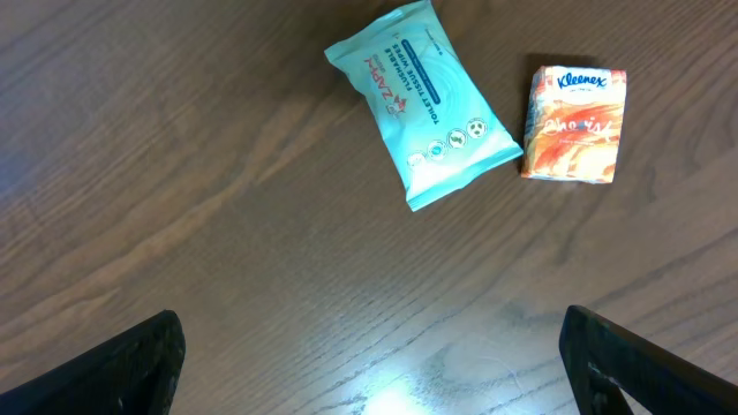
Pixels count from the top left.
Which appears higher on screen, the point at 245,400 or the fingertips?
the fingertips
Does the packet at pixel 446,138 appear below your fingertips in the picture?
no
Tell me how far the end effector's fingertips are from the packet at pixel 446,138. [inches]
7.3
